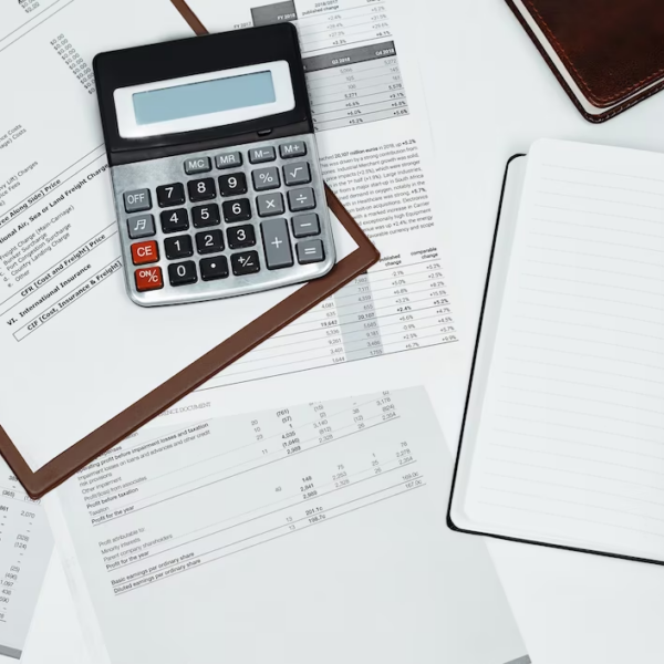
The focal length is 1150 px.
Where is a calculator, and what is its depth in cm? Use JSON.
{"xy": [214, 165], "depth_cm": 65.1}
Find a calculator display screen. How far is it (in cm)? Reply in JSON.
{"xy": [204, 100], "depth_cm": 65.5}
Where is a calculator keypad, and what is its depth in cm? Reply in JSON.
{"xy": [222, 221], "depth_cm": 64.5}
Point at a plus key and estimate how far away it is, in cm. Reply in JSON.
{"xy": [277, 244], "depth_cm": 64.3}
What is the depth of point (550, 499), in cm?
64.1
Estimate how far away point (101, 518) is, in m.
0.657
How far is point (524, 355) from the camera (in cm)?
65.1
